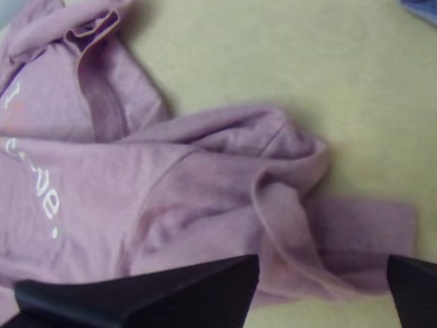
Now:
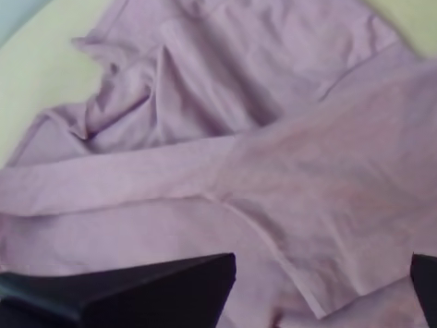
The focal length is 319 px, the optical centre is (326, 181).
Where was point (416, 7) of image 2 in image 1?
[206, 58]
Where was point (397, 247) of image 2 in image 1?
hidden
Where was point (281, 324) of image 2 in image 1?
out of view
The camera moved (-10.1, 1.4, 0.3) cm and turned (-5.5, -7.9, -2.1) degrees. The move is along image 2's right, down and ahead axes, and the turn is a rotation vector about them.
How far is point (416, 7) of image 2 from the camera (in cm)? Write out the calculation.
In image 1: (206, 58)
Lens distortion: too large to triangulate
Depth ≈ 16.9 cm
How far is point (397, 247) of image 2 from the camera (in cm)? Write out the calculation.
In image 1: hidden, so can't triangulate
Depth ≈ 15.4 cm
